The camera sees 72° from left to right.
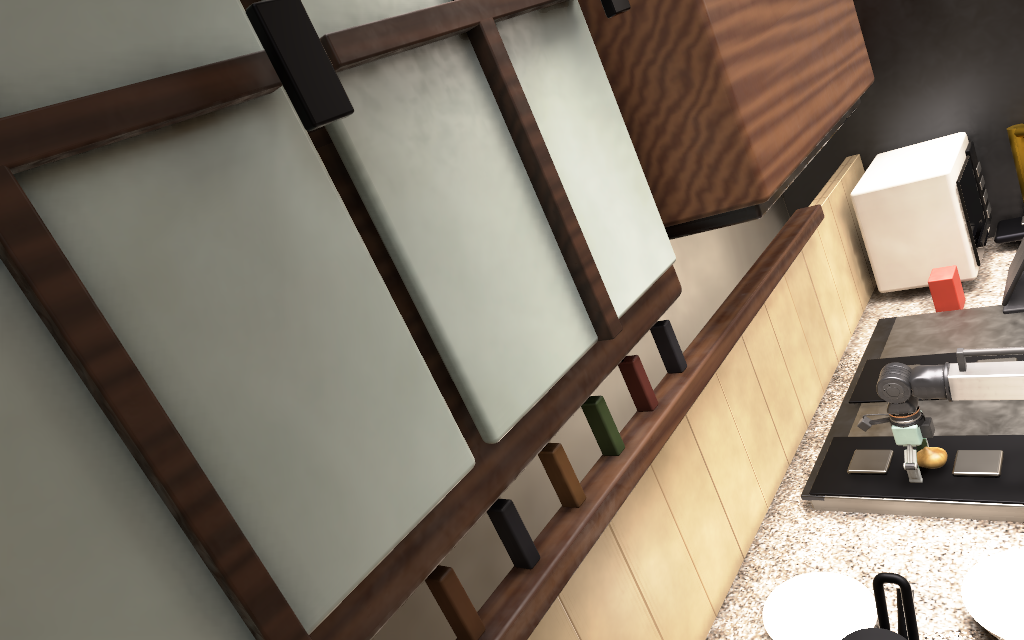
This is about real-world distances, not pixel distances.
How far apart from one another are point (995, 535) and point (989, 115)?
168.3cm

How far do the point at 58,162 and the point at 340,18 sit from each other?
39.1 cm

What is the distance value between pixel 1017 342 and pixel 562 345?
4.935ft

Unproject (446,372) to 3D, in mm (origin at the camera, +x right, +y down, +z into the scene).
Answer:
(-93, 74, 992)

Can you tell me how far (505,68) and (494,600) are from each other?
0.810 meters

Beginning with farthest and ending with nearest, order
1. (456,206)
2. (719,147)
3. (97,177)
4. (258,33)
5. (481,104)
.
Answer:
(719,147), (481,104), (456,206), (258,33), (97,177)

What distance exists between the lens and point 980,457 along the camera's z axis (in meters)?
1.537

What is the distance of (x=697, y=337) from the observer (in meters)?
1.657

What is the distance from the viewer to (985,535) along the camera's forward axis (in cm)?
142.8

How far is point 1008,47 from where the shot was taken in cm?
232.2

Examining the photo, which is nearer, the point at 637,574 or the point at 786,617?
the point at 637,574

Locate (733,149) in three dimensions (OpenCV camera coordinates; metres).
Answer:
(0.413, -0.318, 1.306)

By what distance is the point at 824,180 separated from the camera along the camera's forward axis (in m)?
2.860

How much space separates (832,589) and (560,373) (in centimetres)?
83.8

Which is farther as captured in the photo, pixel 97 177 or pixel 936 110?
pixel 936 110

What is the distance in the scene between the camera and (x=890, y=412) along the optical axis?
155.0 centimetres

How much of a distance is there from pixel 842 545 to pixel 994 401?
55.8 centimetres

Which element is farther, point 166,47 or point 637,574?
point 637,574

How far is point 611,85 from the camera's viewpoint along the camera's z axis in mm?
1385

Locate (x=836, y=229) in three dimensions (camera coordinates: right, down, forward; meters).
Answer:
(1.114, -0.311, 2.406)

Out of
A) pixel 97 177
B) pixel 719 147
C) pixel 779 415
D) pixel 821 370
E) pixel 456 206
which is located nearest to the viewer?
pixel 97 177

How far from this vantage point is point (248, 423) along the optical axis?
2.376 feet

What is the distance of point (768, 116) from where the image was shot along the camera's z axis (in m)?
1.366
